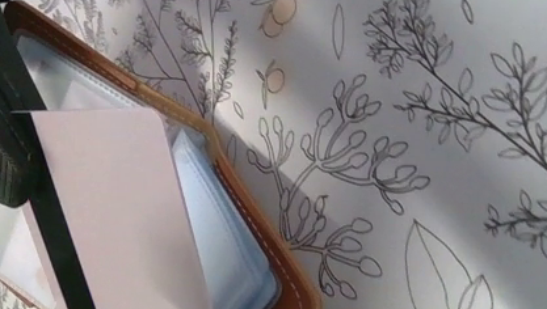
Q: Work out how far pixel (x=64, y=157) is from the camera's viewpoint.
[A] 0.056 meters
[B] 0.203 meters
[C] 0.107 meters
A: C
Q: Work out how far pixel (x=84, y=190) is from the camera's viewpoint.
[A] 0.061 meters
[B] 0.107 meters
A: B
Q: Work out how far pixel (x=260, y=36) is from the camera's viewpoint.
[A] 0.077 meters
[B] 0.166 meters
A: B
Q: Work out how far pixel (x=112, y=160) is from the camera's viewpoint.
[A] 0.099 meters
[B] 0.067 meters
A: A
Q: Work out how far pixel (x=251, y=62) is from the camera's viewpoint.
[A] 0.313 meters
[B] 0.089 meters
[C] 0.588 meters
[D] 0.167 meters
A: D
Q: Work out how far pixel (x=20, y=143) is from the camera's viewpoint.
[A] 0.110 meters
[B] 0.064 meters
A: A
